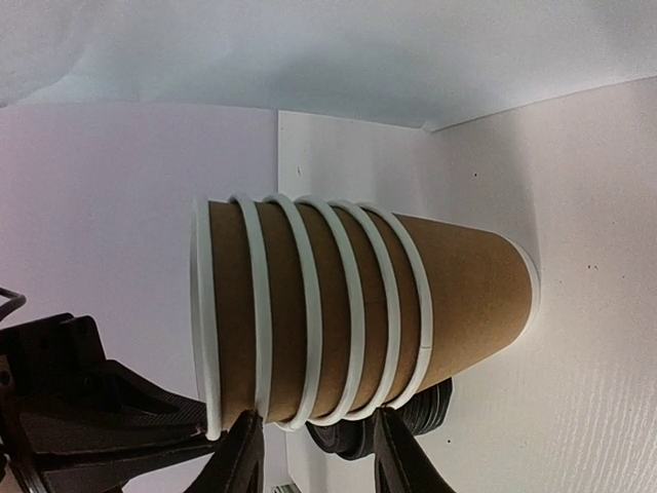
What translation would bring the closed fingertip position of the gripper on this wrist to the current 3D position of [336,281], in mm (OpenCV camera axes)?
(5, -42, 6)

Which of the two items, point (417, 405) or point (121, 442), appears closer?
point (121, 442)

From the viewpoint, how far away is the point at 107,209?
1.457ft

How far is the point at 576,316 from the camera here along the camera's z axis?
135mm

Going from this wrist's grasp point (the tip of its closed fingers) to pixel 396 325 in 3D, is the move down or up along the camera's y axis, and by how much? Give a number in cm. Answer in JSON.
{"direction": "up", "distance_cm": 2.8}

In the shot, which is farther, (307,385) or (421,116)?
(421,116)

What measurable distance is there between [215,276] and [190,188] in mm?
452

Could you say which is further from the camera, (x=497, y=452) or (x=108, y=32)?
(x=497, y=452)

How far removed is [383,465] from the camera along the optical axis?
8.0cm

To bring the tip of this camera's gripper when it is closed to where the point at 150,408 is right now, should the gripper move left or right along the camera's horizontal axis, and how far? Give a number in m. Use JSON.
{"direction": "left", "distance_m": 0.073}

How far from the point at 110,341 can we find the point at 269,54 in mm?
485

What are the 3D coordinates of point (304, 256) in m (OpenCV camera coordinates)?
(-0.005, 0.002, 0.097)

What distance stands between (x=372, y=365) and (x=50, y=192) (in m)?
0.522

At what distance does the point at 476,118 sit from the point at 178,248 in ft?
1.423

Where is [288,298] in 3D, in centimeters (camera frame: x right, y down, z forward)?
(-0.9, 1.4, 9.3)

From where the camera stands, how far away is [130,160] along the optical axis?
0.457m

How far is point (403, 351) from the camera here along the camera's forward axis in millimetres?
108

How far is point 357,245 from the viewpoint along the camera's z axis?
10.6 cm

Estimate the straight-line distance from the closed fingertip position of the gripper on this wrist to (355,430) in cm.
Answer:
12.0

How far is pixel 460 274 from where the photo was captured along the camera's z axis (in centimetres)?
12.4

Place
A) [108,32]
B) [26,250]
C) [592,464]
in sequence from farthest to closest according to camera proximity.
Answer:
[26,250]
[592,464]
[108,32]

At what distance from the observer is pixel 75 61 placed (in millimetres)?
100

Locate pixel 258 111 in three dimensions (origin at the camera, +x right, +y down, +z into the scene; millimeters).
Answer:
(-102, -219, 536)

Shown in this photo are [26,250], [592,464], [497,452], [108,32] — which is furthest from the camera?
[26,250]

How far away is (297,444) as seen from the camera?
49.8cm

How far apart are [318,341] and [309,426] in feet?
0.570
